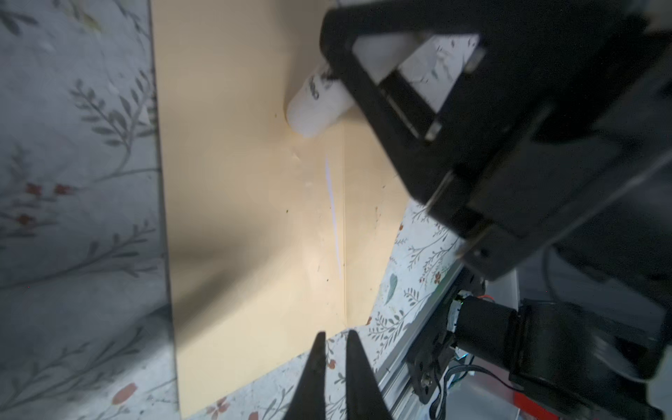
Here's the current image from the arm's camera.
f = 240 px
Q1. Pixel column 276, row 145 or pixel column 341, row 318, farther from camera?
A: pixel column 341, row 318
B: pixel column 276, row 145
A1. A

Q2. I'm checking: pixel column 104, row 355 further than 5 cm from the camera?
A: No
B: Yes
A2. B

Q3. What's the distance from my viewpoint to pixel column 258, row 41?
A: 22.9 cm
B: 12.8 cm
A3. B

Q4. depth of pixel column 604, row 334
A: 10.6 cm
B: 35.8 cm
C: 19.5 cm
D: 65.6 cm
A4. C

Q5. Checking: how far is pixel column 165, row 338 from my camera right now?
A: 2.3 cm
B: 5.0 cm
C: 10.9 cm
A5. C

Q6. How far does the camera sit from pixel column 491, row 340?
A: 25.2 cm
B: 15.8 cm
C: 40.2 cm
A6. A

